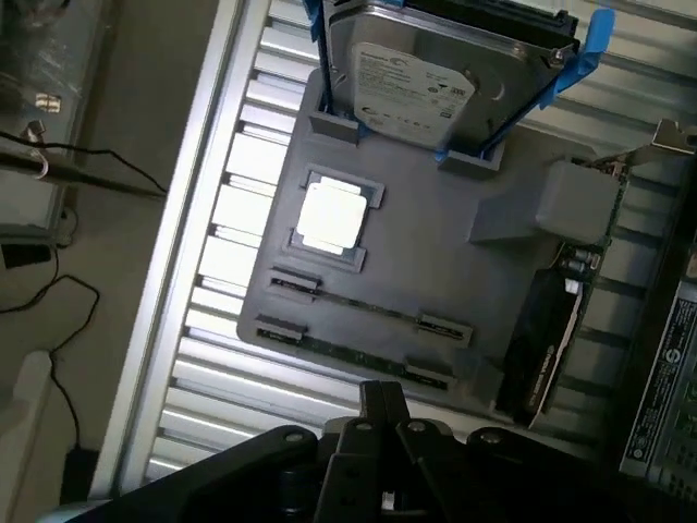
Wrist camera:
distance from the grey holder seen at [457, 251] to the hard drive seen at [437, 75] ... 5.6 inches
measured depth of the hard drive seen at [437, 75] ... 7.7 inches
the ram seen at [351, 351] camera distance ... 12.3 inches
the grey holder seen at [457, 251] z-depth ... 12.2 inches
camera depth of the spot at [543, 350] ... 9.5 inches
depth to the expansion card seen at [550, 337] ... 9.5 inches
